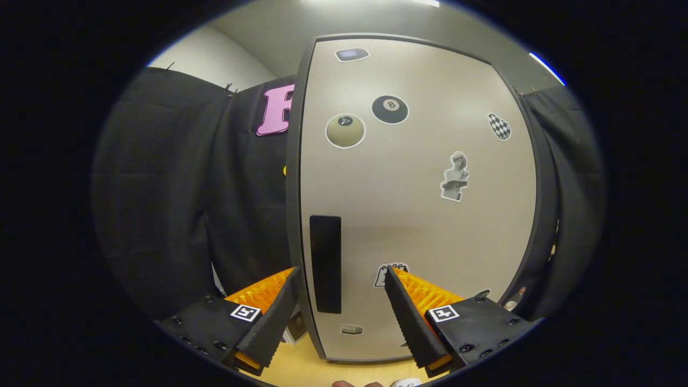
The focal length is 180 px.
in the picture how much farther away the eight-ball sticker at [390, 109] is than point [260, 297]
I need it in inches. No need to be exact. 3 inches
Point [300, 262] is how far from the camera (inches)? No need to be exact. 7 inches
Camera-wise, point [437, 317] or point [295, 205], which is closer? Point [437, 317]
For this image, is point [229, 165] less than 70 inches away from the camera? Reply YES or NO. YES
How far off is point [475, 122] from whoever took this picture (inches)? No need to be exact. 6 inches
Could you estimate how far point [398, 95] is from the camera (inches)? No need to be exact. 7 inches
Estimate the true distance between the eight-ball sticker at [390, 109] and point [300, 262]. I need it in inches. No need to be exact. 9 inches
